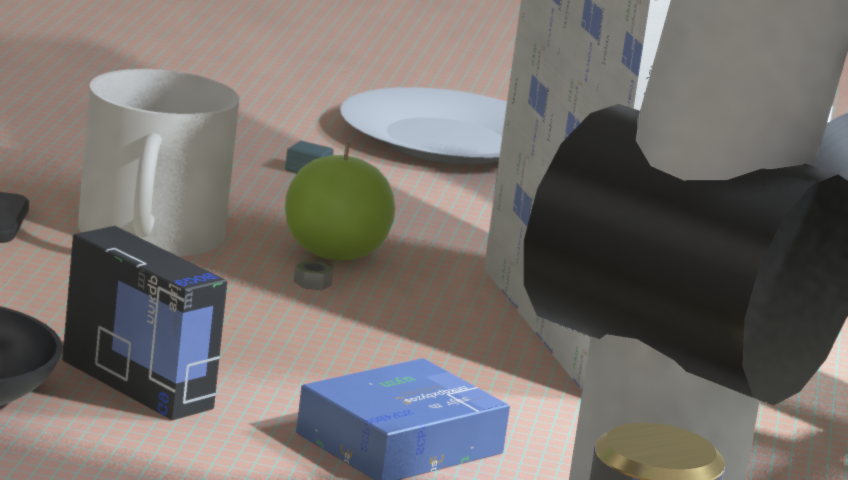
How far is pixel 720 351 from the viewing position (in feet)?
3.90

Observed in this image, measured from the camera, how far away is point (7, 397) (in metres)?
1.41

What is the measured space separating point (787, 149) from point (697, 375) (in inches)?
4.08

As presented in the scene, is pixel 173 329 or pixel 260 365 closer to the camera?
pixel 173 329

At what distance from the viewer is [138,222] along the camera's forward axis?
1.62m

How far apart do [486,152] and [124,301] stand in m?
0.51

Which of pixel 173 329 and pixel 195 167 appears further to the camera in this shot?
pixel 195 167

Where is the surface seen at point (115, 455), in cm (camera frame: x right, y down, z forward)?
(-15.1, 10.6, 140.0)

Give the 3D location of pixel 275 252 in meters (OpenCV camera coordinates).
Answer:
(-0.088, 0.007, 1.697)

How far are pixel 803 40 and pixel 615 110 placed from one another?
100 mm

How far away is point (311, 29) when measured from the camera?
85.17 inches

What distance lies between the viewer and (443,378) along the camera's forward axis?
1471 mm

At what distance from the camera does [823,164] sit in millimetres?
1511

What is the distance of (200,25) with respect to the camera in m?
2.14

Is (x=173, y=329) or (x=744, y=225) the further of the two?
(x=173, y=329)

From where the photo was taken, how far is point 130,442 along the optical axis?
141.6 cm

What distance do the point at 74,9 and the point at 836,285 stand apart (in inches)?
40.05
